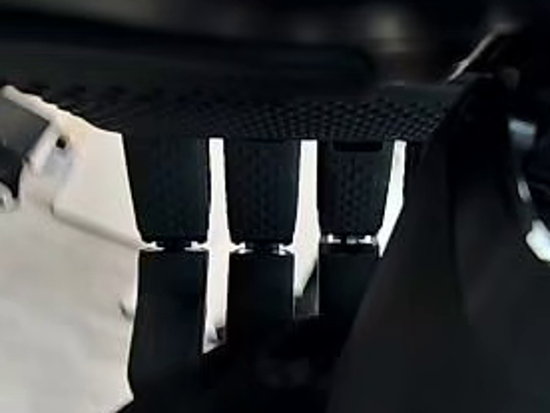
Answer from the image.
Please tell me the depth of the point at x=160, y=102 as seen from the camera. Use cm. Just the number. 10.0
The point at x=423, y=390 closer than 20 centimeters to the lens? yes
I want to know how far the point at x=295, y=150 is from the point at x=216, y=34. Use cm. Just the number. 6.9
